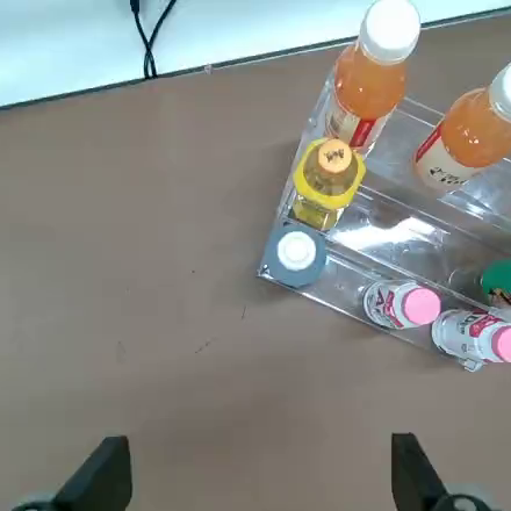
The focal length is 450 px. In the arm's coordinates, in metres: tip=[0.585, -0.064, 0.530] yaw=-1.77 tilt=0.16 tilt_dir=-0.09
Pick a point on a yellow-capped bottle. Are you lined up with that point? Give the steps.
Yellow-capped bottle: pixel (330, 171)
Spot straight below the gripper: (291, 332)
Gap right in the image: about 0.039 m
Gap up in the image: about 0.155 m
Image right, in the arm's axes = (cos(yaw), sin(yaw)) = (cos(-1.77), sin(-1.77)) = (-0.198, -0.980)
Image up, in the arm's axes = (-sin(yaw), cos(yaw)) = (0.980, -0.198)
Move = gap right * image right + gap up * image up = 0.039 * (-0.198, -0.980) + 0.155 * (0.980, -0.198) = (0.144, -0.069) m
Target = tip + move = (0.585, -0.064) + (0.144, -0.069) = (0.729, -0.133) m
Distance to move = sqrt(0.144^2 + (-0.069)^2) = 0.160 m
Lined up (within 0.02 m)? 0.160 >= 0.02, so no
